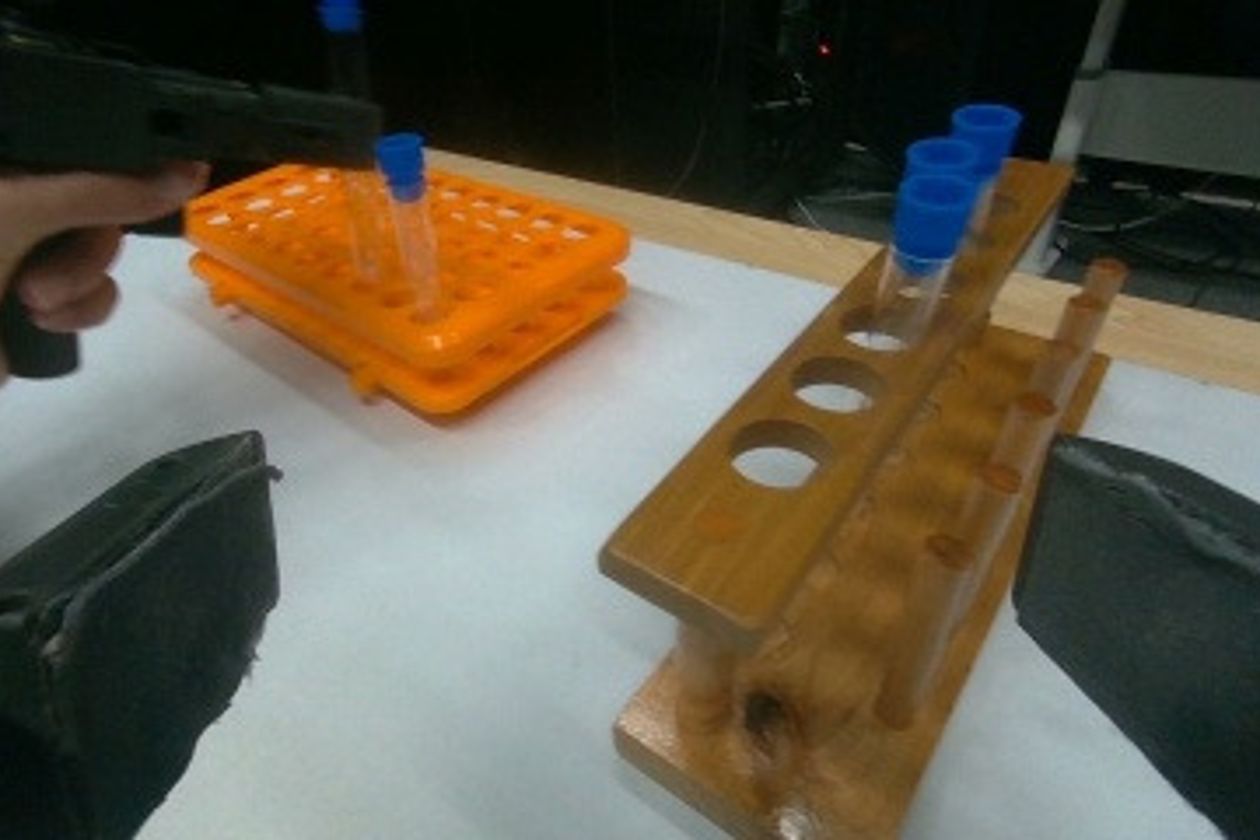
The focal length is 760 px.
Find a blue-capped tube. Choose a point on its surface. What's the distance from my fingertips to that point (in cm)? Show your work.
Where the fingertips would meet: pixel (625, 463), depth ≈ 11.2 cm
Blue-capped tube: pixel (936, 197), depth ≈ 17.8 cm
Forward = object depth - fingertip depth = 17.8 - 11.2 = 6.6 cm
Right of the fingertips ≈ 7.8 cm
Down from the fingertips ≈ -5.8 cm
Distance = sqrt(forward^2 + right^2 + down^2) = sqrt(6.6^2 + 7.8^2 + (-5.8)^2) = 11.7 cm
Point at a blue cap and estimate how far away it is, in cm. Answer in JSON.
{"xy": [985, 124], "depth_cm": 20.9}
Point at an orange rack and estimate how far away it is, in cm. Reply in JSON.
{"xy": [533, 253], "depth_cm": 34.7}
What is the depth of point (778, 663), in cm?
20.5
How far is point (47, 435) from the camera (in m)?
0.347
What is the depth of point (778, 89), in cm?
173.0
